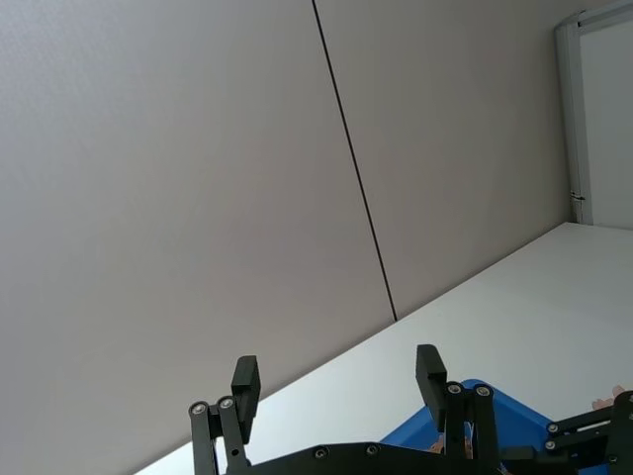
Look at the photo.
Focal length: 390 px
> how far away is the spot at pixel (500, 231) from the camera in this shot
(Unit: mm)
I'd say 689mm.
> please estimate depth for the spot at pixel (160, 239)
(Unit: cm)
It's roughly 44.5cm from the lens.
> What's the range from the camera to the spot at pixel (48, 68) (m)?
The camera is 0.376m from the spot at pixel (48, 68).
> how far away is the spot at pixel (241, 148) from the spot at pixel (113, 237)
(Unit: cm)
Looks like 17.5cm.
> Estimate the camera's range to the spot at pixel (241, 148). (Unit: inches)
Roughly 18.5in.
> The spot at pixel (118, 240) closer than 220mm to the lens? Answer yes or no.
no
